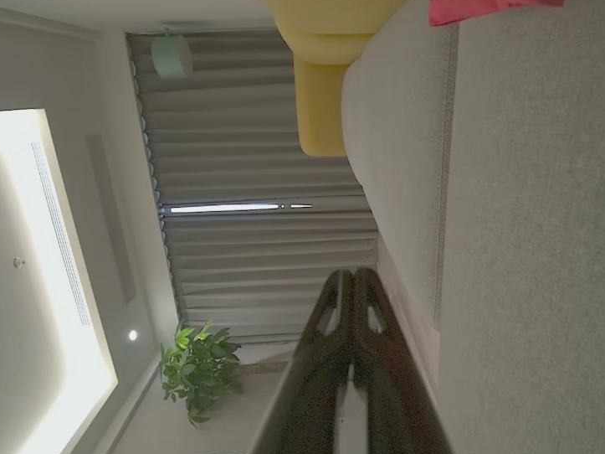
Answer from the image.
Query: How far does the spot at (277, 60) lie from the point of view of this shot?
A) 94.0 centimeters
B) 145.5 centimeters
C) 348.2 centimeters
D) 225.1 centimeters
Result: C) 348.2 centimeters
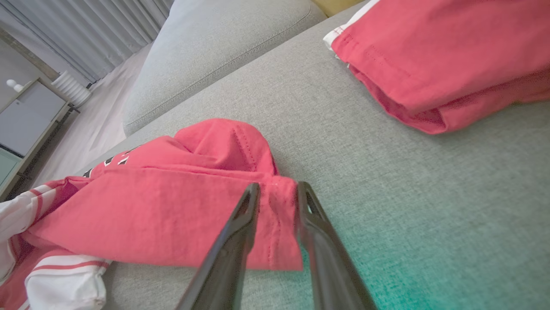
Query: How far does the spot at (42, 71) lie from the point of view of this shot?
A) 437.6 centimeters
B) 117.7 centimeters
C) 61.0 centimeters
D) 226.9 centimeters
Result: D) 226.9 centimeters
